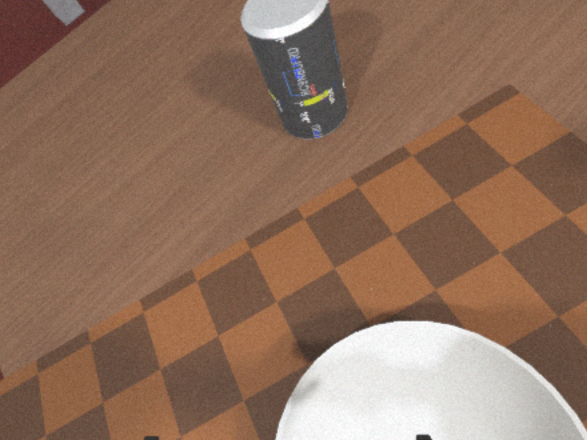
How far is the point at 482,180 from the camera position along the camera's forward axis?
1.071 ft

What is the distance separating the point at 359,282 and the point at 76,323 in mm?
255

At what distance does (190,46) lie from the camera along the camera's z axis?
1.655ft

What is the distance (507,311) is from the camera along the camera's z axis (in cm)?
27.8

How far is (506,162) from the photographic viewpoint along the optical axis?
1.079ft

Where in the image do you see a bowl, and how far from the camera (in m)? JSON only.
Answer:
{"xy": [472, 420], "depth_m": 0.250}

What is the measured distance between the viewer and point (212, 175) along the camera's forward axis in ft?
1.310

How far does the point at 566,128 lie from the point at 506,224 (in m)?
0.098

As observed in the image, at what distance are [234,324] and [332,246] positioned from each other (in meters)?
0.102

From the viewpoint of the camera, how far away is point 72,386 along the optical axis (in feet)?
1.085

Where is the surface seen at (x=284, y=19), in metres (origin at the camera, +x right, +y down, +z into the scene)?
(-0.006, -0.141, 0.287)

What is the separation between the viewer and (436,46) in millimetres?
404

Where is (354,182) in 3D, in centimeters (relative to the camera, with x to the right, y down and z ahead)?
(5.2, -3.3, 35.5)

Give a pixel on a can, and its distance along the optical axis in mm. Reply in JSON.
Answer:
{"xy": [298, 54], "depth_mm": 300}

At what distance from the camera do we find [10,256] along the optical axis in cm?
41.7

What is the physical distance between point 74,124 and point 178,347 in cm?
32.8
